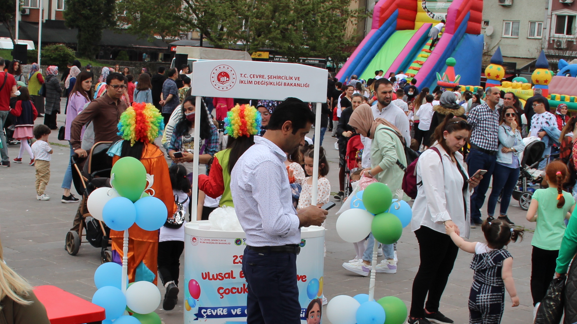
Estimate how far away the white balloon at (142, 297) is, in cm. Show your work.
Opposite edges: (125, 295), (160, 295)
Physical span ≈ 24.3 cm
Span in the image = 160 − 125 = 35 px
Focal length ≈ 850 px
Depth = focal length × physical span ÷ span in the image = 850 × 24.3 ÷ 35 = 590.1 cm
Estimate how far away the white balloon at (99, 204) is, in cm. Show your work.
Opposite edges: (109, 186), (91, 216)
Physical span ≈ 24.7 cm
Span in the image = √((109 − 91)² + (216 − 186)²) = 35 px
Depth = focal length × physical span ÷ span in the image = 850 × 24.7 ÷ 35 = 599.9 cm
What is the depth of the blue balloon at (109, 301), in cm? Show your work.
Opposite edges: (112, 285), (112, 320)
Physical span ≈ 23.5 cm
Span in the image = 320 − 285 = 35 px
Depth = focal length × physical span ÷ span in the image = 850 × 23.5 ÷ 35 = 570.7 cm
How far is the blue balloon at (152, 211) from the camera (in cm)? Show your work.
Opposite edges: (149, 195), (149, 231)
Physical span ≈ 24.9 cm
Span in the image = 231 − 195 = 36 px
Depth = focal length × physical span ÷ span in the image = 850 × 24.9 ÷ 36 = 587.9 cm
